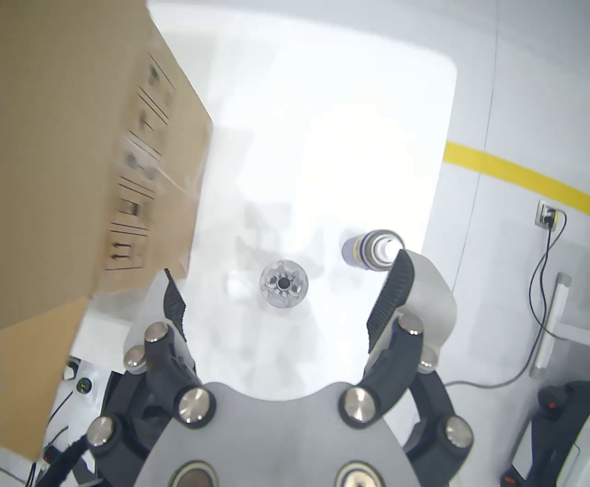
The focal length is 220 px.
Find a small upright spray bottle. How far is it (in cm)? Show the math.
Pixel: (368, 251)
Edge pixels: (371, 270), (374, 230)
Apparent size = sqrt((374 - 371)**2 + (270 - 230)**2) = 40 px
Physical size ~ 4.4 cm
Distance = focal length * physical size / apparent size = 220 * 4.4 / 40 = 24.2 cm
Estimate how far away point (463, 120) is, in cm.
92.7
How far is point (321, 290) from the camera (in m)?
0.322
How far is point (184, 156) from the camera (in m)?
0.267
